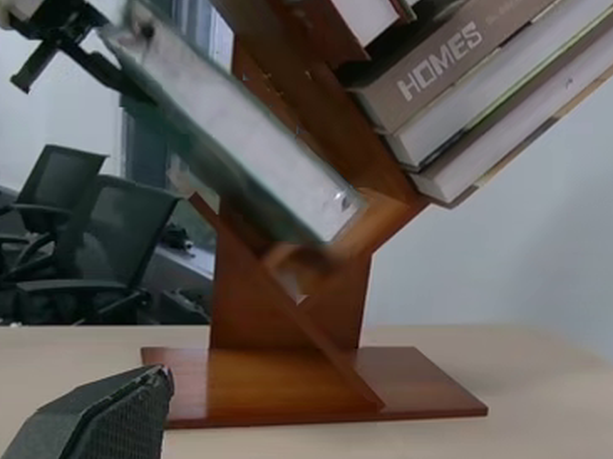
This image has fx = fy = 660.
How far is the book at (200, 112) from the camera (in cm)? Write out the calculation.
True span ≈ 16.2 cm
Endpoints: (107, 25), (335, 238)
Span in the image = √((335 - 107)² + (238 - 25)²) = 312 px
Distance = focal length × true span / span in the image = 660 × 16.2 / 312 = 34.3 cm
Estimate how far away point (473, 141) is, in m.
0.467
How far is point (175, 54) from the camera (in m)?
0.342
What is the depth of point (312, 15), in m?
0.419
